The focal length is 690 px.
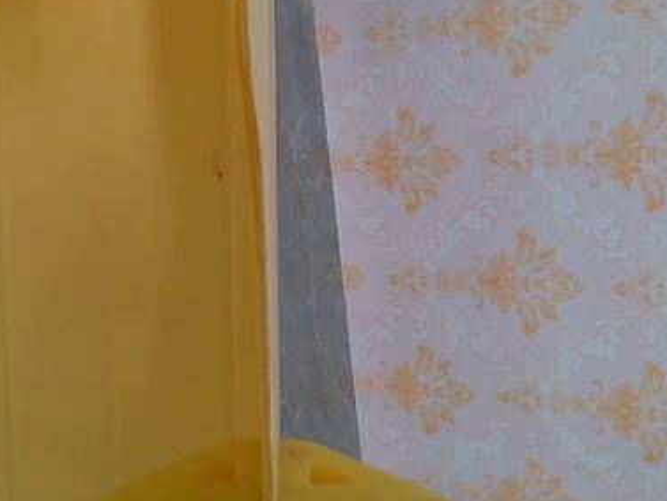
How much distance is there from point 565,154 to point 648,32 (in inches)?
2.71

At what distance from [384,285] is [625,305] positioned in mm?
132

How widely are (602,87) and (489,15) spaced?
6.7 centimetres

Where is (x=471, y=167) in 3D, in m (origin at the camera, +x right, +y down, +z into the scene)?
(0.075, -0.046, 0.384)

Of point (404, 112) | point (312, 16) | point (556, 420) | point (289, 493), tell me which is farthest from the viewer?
point (556, 420)

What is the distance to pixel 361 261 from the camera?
42.5 centimetres

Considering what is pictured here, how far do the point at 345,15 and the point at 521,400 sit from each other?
24.4 centimetres

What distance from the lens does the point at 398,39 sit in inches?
14.75

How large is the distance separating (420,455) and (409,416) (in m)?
0.027

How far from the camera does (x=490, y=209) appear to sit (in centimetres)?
38.8

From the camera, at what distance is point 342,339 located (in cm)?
40.6

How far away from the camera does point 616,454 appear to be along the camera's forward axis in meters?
0.408

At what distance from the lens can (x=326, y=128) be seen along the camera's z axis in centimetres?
38.2

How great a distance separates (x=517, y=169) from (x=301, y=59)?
12.9 cm

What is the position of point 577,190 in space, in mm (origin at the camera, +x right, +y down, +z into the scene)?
(126, -32, 369)

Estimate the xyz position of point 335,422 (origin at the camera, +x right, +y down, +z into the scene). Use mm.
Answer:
(0, 97, 399)

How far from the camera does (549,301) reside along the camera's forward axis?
39.3 centimetres

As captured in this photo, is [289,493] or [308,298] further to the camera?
[308,298]

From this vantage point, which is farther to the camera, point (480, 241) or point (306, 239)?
point (480, 241)

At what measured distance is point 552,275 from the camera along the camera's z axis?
38.8cm

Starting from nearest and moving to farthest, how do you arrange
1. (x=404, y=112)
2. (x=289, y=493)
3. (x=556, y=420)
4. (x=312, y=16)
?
(x=289, y=493)
(x=312, y=16)
(x=404, y=112)
(x=556, y=420)

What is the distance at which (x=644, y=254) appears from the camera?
1.204 feet

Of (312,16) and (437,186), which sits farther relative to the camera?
(437,186)
